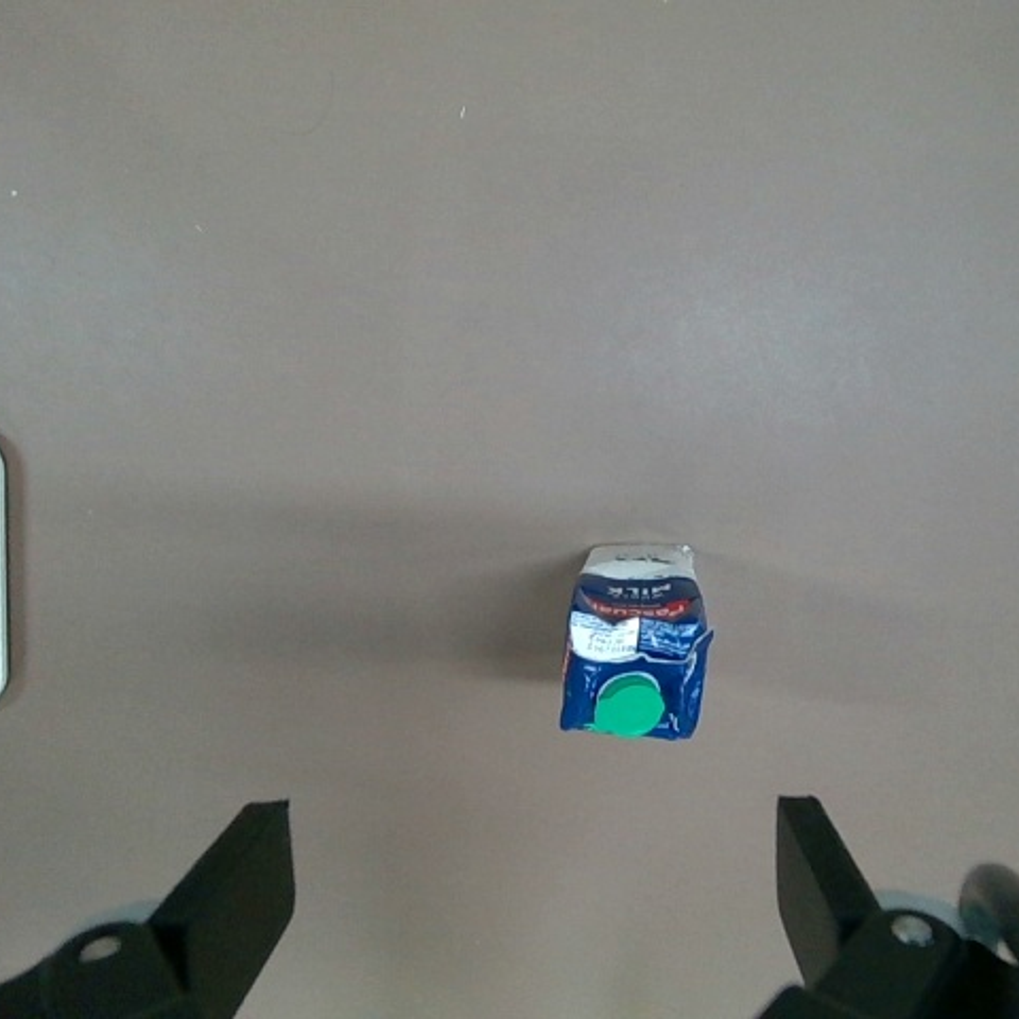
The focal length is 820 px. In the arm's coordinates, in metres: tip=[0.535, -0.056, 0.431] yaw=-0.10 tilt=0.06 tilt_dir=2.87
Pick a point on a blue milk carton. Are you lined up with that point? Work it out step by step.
Blue milk carton: pixel (637, 646)
Going straight down, the gripper lands at: (602, 531)
Gap right in the image ~ 0.023 m
Gap up in the image ~ -0.029 m
Image right, in the arm's axes = (cos(yaw), sin(yaw)) = (cos(-0.10), sin(-0.10)) = (0.995, -0.100)
Image up, in the arm's axes = (-sin(yaw), cos(yaw)) = (0.100, 0.995)
Move = gap right * image right + gap up * image up = 0.023 * (0.995, -0.100) + (-0.029) * (0.100, 0.995) = (0.020, -0.031) m
Target = tip + move = (0.535, -0.056) + (0.020, -0.031) = (0.555, -0.087) m
Distance to move = sqrt(0.020**2 + (-0.031)**2) = 0.037 m
Lined up (within 0.02 m)? 0.037 >= 0.02, so no
